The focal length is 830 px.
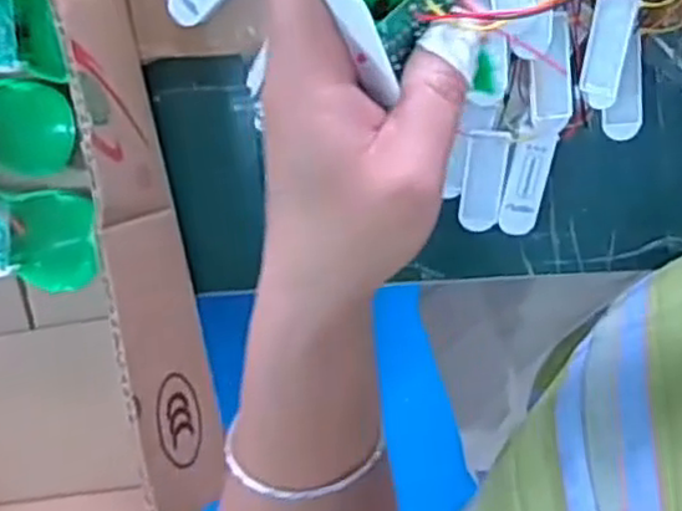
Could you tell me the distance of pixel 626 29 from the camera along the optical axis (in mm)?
366

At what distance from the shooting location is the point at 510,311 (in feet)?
1.752

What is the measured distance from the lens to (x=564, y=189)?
0.416 metres

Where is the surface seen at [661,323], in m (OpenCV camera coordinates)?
(0.130, 0.028, 0.321)

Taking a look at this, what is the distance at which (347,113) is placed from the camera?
0.242 metres

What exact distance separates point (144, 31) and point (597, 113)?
24.4 centimetres

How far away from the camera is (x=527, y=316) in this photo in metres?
0.534

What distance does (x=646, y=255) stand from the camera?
1.343 feet

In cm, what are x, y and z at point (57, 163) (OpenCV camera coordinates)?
(-14.0, -5.0, 47.1)

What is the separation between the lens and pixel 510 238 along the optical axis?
426 mm

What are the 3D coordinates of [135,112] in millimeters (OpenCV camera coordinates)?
(-100, -75, 454)

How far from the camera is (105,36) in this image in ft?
1.433

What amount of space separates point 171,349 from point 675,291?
0.838 feet

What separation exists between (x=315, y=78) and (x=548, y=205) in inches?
8.52

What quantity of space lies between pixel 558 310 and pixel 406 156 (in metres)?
0.324

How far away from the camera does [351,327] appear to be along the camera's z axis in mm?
300
